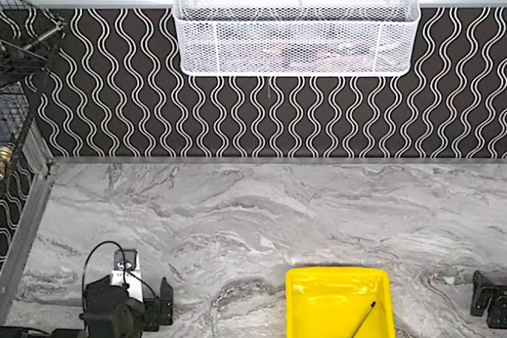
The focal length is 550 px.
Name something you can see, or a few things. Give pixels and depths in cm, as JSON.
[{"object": "clear wire mesh basket", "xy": [257, 22], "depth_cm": 60.9}]
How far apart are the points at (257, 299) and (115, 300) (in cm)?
31.6
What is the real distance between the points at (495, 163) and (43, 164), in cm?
101.3
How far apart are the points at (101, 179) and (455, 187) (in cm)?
76.4
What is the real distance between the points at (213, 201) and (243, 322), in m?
0.291
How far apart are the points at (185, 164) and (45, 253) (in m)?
0.345
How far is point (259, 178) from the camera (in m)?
1.201
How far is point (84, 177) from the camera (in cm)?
120.6
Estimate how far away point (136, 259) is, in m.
0.854
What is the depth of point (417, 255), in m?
1.080
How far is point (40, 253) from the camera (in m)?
1.079
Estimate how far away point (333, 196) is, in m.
1.170
